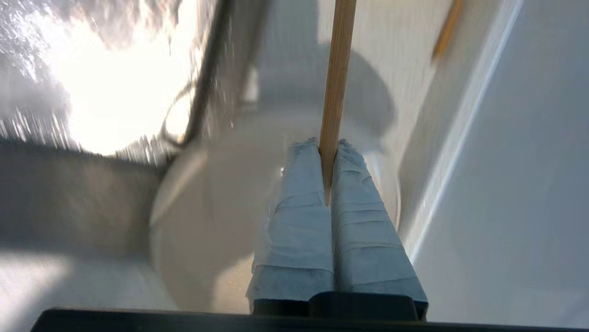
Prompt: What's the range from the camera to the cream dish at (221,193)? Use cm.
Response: Roughly 25.3 cm.

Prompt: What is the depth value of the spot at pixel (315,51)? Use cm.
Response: Roughly 23.4 cm.

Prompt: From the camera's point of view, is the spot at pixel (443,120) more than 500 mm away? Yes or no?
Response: No.

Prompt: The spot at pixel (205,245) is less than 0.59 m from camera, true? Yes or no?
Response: Yes.

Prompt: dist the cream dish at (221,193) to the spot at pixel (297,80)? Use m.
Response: Roughly 0.113 m.

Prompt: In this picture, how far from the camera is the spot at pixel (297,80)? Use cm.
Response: Roughly 23.7 cm.

